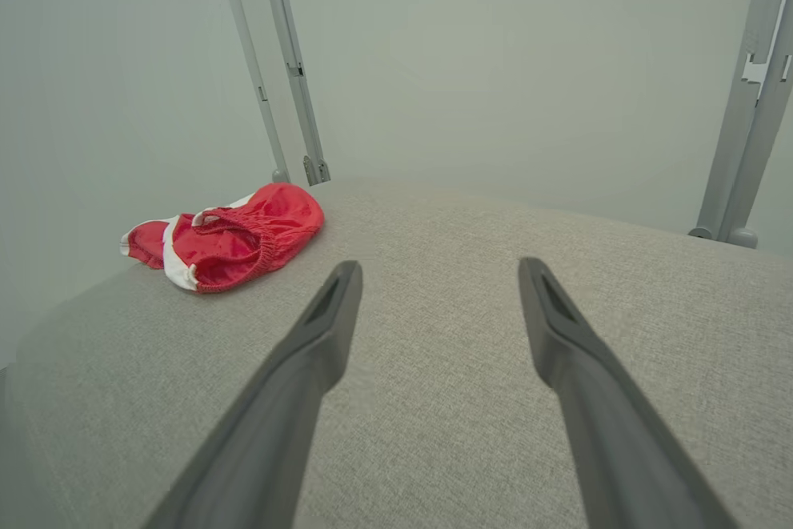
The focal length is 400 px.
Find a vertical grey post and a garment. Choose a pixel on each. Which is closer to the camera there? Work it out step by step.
Vertical grey post: pixel (235, 6), depth ~ 92.0 cm
Garment: pixel (221, 246), depth ~ 41.1 cm
Comparison: 41.1 < 92.0
Closer to the camera: garment
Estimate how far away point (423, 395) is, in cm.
24.9
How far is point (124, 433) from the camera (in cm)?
26.9
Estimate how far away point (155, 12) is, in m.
0.802
